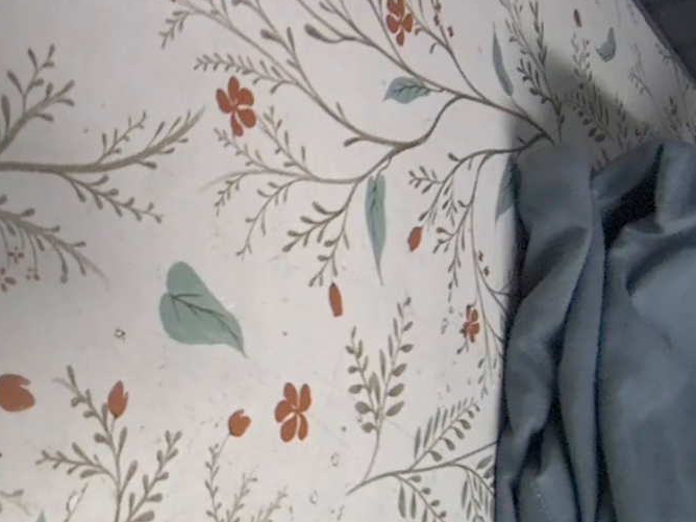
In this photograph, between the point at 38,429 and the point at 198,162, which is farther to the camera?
the point at 198,162

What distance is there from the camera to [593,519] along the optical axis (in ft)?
1.00

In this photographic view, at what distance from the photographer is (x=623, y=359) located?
0.31 m

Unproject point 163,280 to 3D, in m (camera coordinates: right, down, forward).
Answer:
(-0.044, 0.004, 0.168)

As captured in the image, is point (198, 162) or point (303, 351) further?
point (303, 351)

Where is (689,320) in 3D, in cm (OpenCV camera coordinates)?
(12.3, 2.5, 33.5)

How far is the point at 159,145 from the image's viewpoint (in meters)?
0.17

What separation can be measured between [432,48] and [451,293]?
81 millimetres

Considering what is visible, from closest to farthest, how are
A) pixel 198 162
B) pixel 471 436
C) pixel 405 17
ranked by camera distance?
1. pixel 198 162
2. pixel 405 17
3. pixel 471 436

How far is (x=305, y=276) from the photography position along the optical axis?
0.21 m

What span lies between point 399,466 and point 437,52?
0.14m

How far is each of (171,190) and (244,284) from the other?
0.110 ft

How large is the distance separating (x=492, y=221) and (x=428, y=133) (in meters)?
0.05

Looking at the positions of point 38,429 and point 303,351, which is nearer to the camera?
point 38,429

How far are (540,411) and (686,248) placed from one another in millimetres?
77

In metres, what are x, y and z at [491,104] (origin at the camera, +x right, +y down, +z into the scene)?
(0.049, -0.055, 0.319)

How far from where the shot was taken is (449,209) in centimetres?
28.7

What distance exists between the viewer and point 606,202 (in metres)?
0.33

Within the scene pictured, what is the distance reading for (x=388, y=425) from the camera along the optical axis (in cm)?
24.5

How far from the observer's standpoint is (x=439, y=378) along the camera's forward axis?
0.27 metres

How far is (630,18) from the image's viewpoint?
0.46 meters

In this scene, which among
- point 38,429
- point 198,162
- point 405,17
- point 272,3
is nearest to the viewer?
point 38,429

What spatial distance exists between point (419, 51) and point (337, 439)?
131 millimetres
